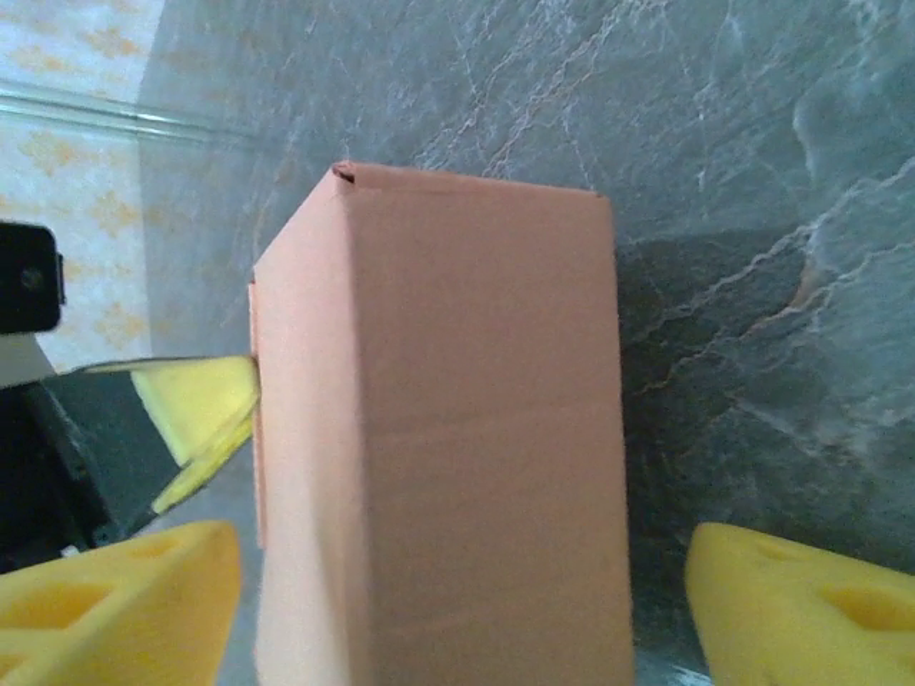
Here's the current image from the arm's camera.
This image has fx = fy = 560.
<question>Tell me the distance from the camera to the paper box at (443, 489). Report lengths in cm. A rough figure will do. Return JSON.</question>
<answer>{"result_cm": 7}</answer>
